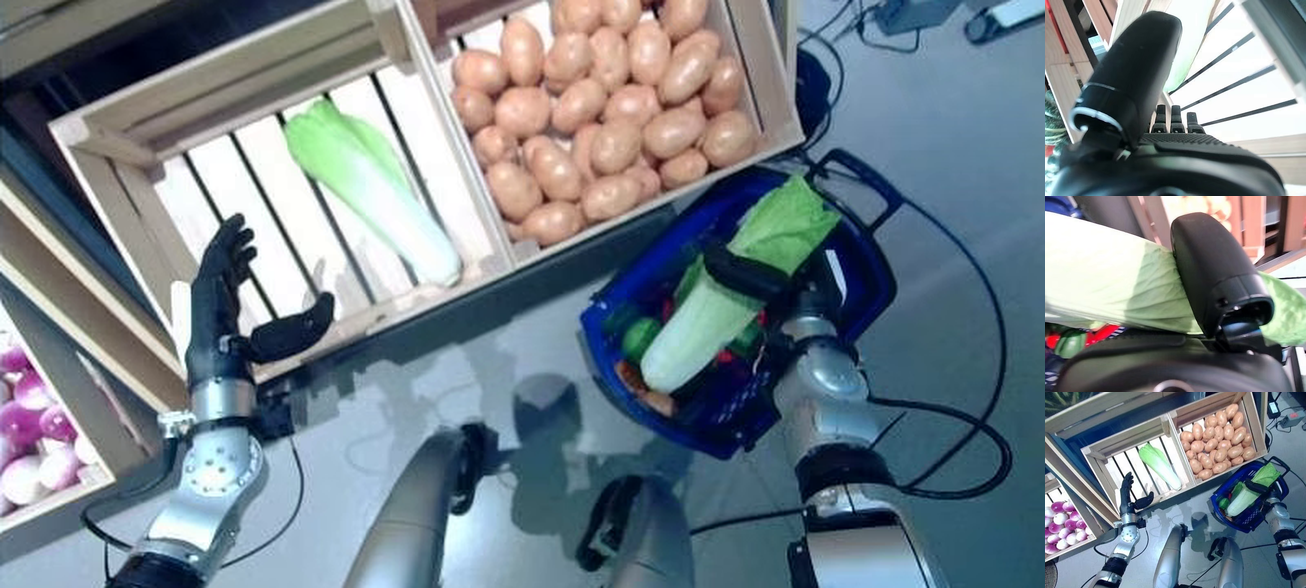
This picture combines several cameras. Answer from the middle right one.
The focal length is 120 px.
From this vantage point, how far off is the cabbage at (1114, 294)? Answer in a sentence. The distance between the lens and the cabbage at (1114, 294) is 8.4 centimetres.
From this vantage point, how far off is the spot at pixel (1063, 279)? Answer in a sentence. The distance between the lens and the spot at pixel (1063, 279) is 8.3 centimetres.
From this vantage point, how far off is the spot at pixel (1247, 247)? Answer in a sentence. The distance between the lens and the spot at pixel (1247, 247) is 45.8 centimetres.
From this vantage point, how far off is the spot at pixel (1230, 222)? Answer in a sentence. The distance between the lens and the spot at pixel (1230, 222) is 44.8 centimetres.
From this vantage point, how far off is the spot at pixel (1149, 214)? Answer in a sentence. The distance between the lens and the spot at pixel (1149, 214) is 24.5 centimetres.
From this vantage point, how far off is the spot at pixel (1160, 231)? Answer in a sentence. The distance between the lens and the spot at pixel (1160, 231) is 25.2 centimetres.
